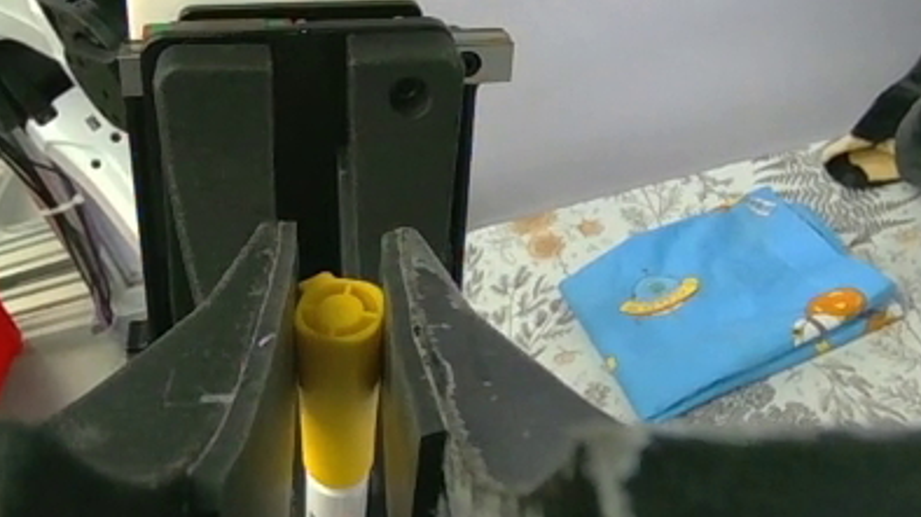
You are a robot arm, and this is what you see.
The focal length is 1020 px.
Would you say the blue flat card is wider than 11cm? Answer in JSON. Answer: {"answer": true}
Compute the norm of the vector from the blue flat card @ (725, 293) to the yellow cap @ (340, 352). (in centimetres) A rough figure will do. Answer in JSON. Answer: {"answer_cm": 62}
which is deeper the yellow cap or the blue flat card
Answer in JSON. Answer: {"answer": "blue flat card"}
